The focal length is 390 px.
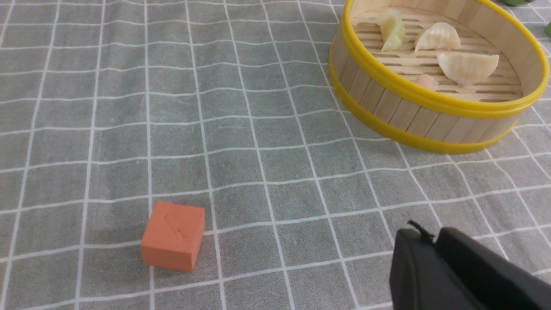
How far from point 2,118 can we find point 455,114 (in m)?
0.41

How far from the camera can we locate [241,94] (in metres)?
0.41

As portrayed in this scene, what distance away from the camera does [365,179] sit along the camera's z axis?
0.37 meters

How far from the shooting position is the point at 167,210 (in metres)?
0.28

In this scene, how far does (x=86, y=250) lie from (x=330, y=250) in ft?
0.62

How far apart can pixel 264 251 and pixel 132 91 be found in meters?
0.21

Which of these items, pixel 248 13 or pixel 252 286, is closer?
pixel 252 286

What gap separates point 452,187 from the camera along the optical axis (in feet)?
1.27

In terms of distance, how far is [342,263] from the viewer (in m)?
0.32

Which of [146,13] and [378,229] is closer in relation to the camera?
[378,229]

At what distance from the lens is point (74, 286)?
10.75 inches

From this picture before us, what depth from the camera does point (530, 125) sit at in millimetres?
470

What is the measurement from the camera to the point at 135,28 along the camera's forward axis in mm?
443

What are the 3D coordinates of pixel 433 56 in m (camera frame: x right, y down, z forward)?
(0.176, -0.117, 0.443)

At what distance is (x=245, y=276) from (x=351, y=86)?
220 millimetres

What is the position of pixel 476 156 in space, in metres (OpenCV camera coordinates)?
(0.214, -0.004, 0.423)

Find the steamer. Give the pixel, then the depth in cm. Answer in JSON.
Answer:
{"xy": [430, 125], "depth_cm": 37.3}

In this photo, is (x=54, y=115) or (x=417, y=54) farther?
(x=417, y=54)
